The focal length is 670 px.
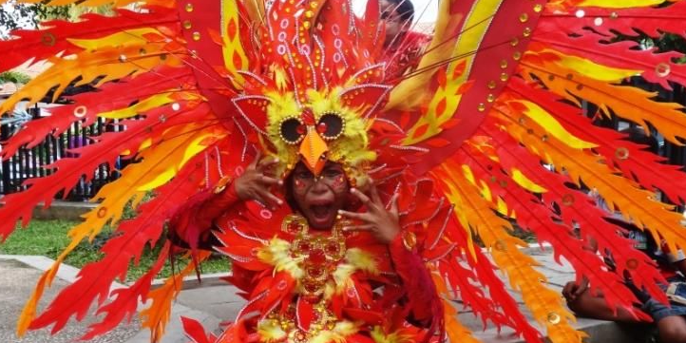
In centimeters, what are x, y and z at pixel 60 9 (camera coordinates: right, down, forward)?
(-251, -144, 591)

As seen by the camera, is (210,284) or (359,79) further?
(210,284)

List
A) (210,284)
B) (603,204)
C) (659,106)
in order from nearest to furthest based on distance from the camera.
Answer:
(659,106) < (603,204) < (210,284)

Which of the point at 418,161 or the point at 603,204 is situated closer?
the point at 418,161

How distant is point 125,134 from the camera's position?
7.43 ft

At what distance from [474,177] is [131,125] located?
3.98 feet

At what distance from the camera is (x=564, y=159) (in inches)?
88.1

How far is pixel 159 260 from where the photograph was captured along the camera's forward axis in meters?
2.55

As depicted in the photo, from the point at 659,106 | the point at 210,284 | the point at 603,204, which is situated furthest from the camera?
the point at 210,284

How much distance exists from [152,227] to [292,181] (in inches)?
23.1

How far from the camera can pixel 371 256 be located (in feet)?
7.26

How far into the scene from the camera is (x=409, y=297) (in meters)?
2.07

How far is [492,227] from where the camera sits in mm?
2484

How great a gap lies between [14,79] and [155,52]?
1279 centimetres

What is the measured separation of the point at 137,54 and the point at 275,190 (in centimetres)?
65

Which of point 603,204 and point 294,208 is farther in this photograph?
point 603,204

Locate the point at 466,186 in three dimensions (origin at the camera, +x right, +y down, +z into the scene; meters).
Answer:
(0.45, 0.06, 2.42)

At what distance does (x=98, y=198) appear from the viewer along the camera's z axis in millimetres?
2358

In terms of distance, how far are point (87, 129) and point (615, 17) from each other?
840 cm

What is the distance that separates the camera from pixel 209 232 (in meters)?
2.33

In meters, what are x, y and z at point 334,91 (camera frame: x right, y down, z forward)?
(-0.03, -0.25, 2.11)

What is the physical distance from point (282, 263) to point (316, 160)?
16.0 inches

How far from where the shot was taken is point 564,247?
2.35m
